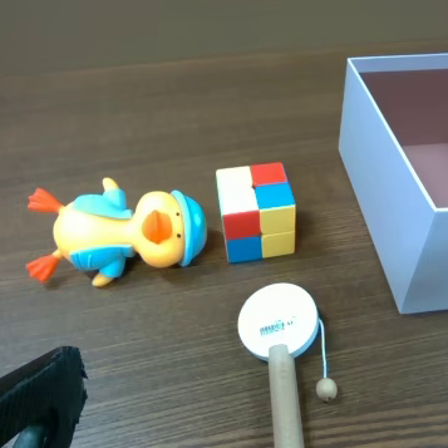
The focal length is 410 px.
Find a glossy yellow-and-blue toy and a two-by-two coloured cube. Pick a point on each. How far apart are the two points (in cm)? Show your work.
Glossy yellow-and-blue toy: pixel (101, 232), depth ≈ 26.6 cm
Two-by-two coloured cube: pixel (255, 192), depth ≈ 28.1 cm
Gap in the image plane ≈ 10.4 cm
Depth gap = 28.1 − 26.6 = 1.5 cm
Total distance = √(gap in the image plane² + depth gap²) = √(10.4² + 1.5²) = 10.5 cm
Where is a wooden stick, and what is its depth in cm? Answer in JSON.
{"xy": [280, 358], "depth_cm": 22.9}
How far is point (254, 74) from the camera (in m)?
0.527
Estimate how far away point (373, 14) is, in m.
0.575
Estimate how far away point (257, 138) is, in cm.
41.9
